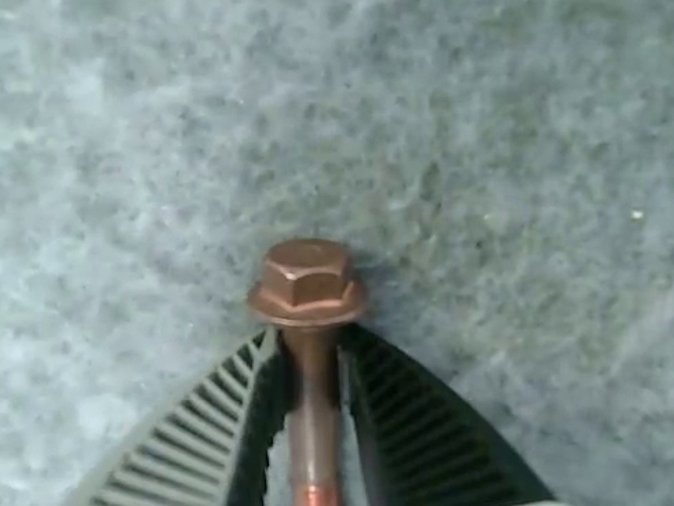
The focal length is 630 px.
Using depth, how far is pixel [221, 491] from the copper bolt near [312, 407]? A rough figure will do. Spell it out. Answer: three centimetres
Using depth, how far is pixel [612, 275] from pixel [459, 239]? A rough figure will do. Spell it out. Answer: three centimetres
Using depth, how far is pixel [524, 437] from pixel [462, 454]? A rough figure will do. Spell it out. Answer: four centimetres
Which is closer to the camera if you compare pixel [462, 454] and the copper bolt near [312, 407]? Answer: pixel [462, 454]
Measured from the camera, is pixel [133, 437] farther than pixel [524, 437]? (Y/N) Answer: N
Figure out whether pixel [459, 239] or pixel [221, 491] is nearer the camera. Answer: pixel [221, 491]
